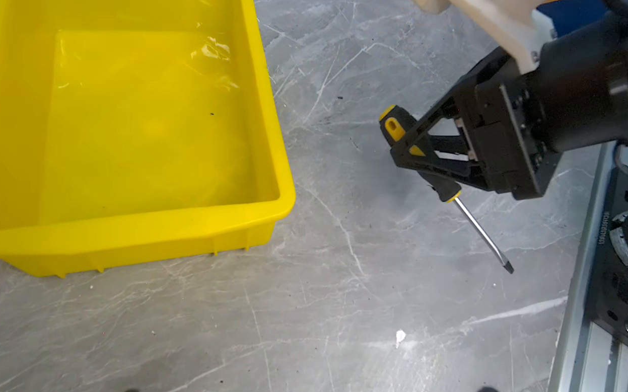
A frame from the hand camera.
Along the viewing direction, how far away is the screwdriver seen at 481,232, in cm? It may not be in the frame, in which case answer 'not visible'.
31.7 cm

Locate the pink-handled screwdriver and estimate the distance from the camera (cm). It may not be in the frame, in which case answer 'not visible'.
not visible

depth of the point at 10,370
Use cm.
20.0 cm

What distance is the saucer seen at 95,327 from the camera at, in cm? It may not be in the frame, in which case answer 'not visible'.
not visible

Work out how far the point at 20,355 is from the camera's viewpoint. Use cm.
20.4 cm

